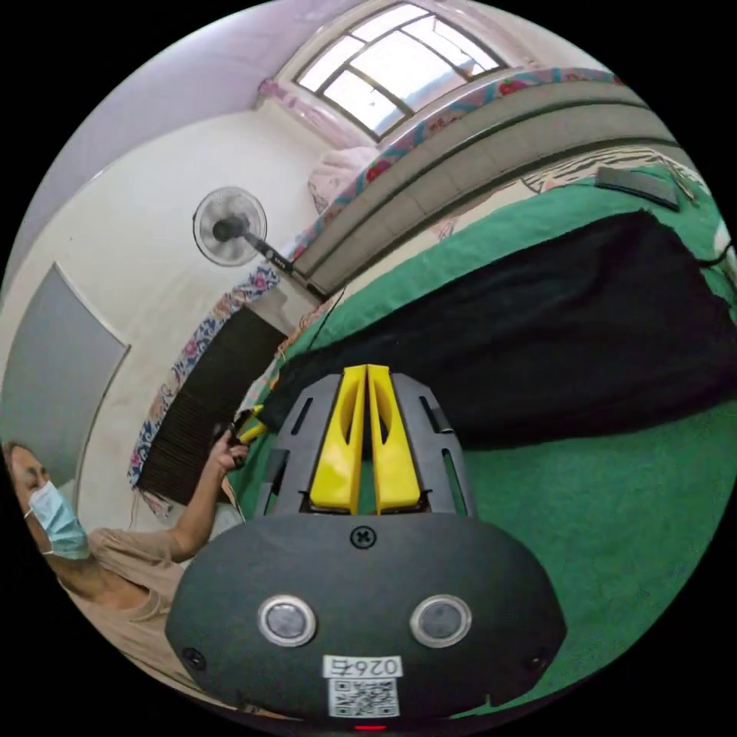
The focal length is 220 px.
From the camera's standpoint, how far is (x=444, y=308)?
327 mm

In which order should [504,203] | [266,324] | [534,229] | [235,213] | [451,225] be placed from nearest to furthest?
[534,229] < [504,203] < [451,225] < [235,213] < [266,324]

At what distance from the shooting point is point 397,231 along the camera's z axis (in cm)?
112.5

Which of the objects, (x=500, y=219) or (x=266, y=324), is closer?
(x=500, y=219)

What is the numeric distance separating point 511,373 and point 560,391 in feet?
0.183

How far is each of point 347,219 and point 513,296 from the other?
1.283 meters

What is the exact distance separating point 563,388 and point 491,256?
297mm

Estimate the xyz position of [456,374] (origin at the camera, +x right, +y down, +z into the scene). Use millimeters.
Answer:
(105, -2, 252)

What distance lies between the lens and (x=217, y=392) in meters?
1.159

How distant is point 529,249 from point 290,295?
1709mm

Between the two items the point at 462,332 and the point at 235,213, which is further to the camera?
the point at 235,213

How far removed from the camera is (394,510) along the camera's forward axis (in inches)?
2.43

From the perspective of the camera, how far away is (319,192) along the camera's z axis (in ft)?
5.671

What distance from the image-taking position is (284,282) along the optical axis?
1583 mm

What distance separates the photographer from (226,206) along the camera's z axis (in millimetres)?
865

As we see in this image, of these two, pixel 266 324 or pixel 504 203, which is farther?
pixel 266 324

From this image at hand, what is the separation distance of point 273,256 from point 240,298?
0.370m

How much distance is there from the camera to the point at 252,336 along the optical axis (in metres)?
1.328

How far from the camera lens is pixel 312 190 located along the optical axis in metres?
1.770

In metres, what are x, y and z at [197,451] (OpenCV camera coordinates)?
(-1.047, 0.460, 1.029)

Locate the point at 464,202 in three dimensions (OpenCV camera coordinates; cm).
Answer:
(49.6, -90.3, 85.2)

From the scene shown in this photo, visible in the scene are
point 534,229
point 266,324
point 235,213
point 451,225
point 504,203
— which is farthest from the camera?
point 266,324

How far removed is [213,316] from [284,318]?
0.536 meters
